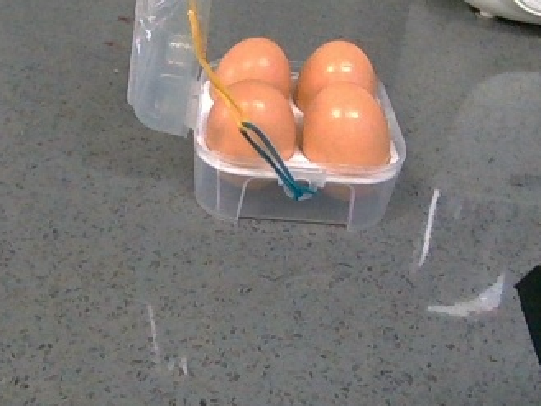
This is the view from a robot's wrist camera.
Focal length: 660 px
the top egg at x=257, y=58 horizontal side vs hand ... right
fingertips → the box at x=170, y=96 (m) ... 0.204
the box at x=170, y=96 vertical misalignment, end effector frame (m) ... down: 0.066
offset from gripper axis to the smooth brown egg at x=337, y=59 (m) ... right: 0.063, then down: 0.064
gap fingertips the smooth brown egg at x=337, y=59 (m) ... 0.246
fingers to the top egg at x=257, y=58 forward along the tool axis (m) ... 0.229
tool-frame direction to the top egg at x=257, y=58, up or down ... down
